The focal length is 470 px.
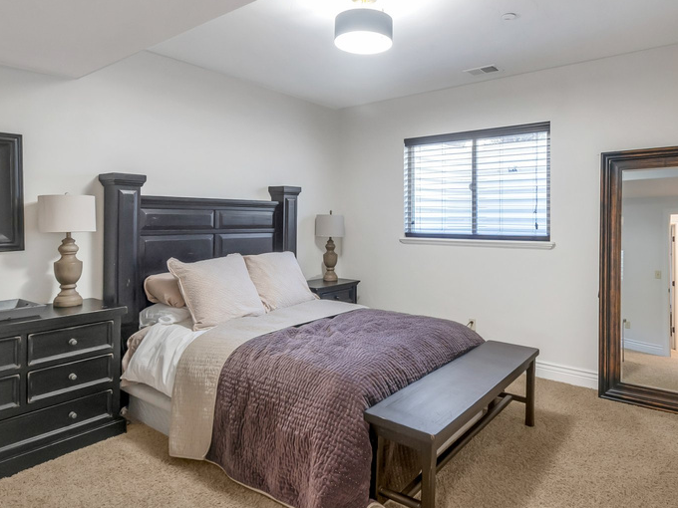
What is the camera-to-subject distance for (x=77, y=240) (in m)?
3.21

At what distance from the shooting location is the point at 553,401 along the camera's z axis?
130 inches

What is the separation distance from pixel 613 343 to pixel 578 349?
325 mm

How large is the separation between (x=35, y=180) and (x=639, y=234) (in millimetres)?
3978

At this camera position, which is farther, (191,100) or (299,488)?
(191,100)

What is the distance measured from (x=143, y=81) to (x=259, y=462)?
8.91 feet

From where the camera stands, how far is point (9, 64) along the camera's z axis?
2.81 m

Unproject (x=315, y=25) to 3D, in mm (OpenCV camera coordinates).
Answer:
(-140, -1410, 2843)

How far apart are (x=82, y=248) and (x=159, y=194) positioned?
0.64 meters

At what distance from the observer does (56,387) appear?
8.95ft

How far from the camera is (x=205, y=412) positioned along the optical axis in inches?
99.4

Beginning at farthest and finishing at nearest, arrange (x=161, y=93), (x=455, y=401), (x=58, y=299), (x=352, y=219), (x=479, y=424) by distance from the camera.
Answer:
1. (x=352, y=219)
2. (x=161, y=93)
3. (x=58, y=299)
4. (x=479, y=424)
5. (x=455, y=401)

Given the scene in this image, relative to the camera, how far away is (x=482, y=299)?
411 cm

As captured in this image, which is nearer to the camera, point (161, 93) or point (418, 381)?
point (418, 381)

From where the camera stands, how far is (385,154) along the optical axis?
185 inches

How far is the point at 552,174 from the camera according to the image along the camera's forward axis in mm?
3649

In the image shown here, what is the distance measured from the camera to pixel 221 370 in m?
2.52

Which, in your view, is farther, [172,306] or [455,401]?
[172,306]

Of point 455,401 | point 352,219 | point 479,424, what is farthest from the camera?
point 352,219

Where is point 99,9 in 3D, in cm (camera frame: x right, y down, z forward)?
(-104, -107, 207)

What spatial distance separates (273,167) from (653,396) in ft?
11.5

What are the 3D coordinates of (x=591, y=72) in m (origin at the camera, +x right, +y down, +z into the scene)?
(1.92, -1.38, 3.39)

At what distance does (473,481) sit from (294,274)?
2034mm
